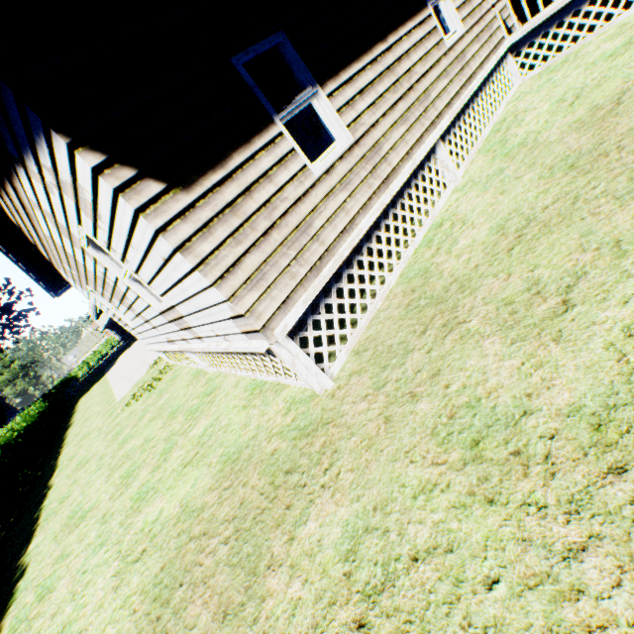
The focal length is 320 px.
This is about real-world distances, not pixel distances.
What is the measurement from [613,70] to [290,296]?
675cm

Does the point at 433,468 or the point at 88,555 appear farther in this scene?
the point at 88,555

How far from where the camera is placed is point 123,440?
8906 mm

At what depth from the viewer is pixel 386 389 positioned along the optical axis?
3.37 meters

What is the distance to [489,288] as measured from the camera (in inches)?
136

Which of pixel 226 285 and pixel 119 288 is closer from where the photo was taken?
pixel 226 285

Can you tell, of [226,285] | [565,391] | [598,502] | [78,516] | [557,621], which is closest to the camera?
[557,621]

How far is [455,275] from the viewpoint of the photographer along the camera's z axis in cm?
405

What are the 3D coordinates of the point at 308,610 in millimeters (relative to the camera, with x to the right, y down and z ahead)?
(-60, 2094, 2260)

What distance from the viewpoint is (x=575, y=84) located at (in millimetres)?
6000

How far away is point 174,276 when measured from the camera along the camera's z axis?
12.5 feet

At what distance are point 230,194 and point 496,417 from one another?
333 cm

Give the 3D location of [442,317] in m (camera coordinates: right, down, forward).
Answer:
(1.43, 0.01, 3.63)

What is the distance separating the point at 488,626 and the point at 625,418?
4.53 feet

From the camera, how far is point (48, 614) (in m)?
4.64

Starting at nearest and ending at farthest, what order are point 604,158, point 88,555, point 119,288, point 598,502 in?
point 598,502 → point 604,158 → point 88,555 → point 119,288

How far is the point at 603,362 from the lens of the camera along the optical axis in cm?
216

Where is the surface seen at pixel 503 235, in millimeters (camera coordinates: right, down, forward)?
(2356, -1031, 4000)

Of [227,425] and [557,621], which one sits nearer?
[557,621]

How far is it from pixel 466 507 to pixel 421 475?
397 millimetres

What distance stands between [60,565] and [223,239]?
21.9 ft

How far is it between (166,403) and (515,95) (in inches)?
478

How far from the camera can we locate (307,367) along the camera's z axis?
390 cm
